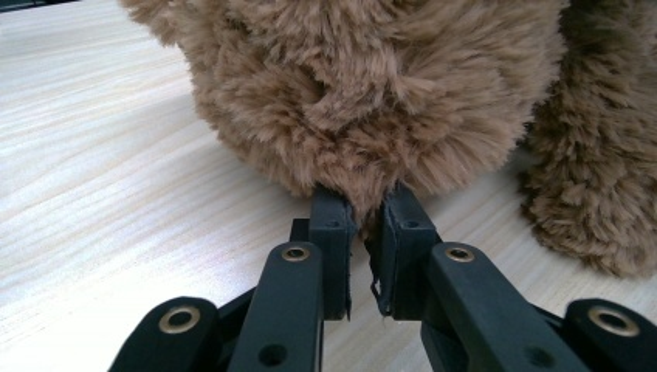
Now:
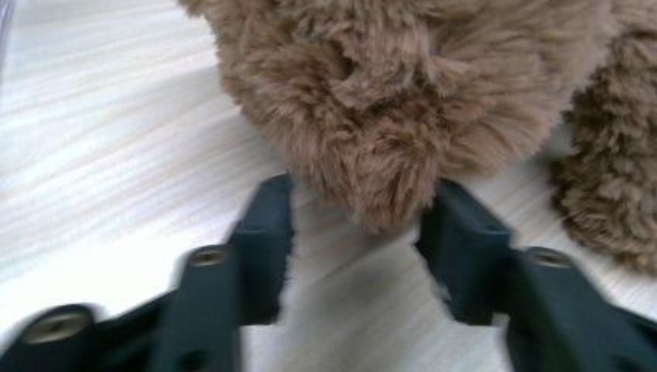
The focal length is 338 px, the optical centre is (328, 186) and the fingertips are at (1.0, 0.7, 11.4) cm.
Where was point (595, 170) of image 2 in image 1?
[557, 177]
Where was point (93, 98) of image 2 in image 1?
[69, 127]
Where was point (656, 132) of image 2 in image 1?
[607, 141]
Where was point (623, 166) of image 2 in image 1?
[581, 173]
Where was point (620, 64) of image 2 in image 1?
[571, 79]
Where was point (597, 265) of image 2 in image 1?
[566, 268]
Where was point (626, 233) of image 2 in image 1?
[590, 236]
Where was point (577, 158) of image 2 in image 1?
[541, 167]
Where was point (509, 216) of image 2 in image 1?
[481, 225]
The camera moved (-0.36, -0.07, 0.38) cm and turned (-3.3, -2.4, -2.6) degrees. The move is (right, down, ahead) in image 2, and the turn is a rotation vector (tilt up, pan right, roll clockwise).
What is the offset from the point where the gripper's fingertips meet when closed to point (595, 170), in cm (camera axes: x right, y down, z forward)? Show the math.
Same point in image 1: (557, 177)
Lens distortion: small, but the point shifts too little to triangulate reliably
Depth by eye: about 13.8 cm
Right of the camera: about 11.1 cm
Down from the camera: about -0.7 cm
From the fingertips = (right, down, depth) - fingertips = (11.1, -0.7, 13.8) - (1.0, 0.7, 11.4) = (10.1, -1.4, 2.4) cm
Between the fingers? no
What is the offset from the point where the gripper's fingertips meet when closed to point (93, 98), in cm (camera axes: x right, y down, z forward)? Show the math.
Same point in image 1: (69, 127)
Lens distortion: small
Corrected for the turn = (69, 127) rotated by (3.3, 2.4, 2.6) degrees = (91, 98)
Parallax in x = 91 - 93 = -2 px, too small to triangulate
Depth by eye: about 18.6 cm
Right of the camera: about -13.1 cm
Down from the camera: about -4.9 cm
From the fingertips = (right, down, depth) - fingertips = (-13.1, -4.9, 18.6) - (1.0, 0.7, 11.4) = (-14.1, -5.6, 7.2) cm
Between the fingers? no
